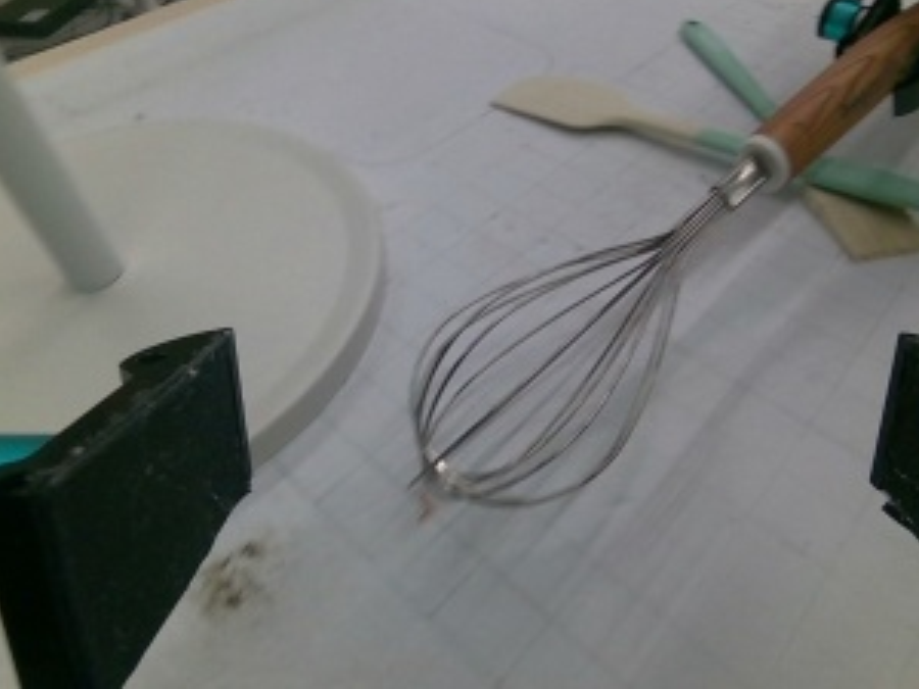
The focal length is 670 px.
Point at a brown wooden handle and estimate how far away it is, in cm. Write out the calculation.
Location: (837, 99)
Opposite edges: (844, 56), (880, 98)
Size in pixels = √((880 − 844)² + (98 − 56)²) = 55 px
True size ≈ 2.0 cm
Depth = focal length × true size ÷ size in pixels = 670 × 2.0 ÷ 55 = 24.4 cm
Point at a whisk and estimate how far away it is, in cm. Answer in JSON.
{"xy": [540, 359], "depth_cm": 22.6}
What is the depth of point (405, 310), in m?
0.24
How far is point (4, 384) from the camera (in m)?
0.21
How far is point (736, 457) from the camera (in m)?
0.20
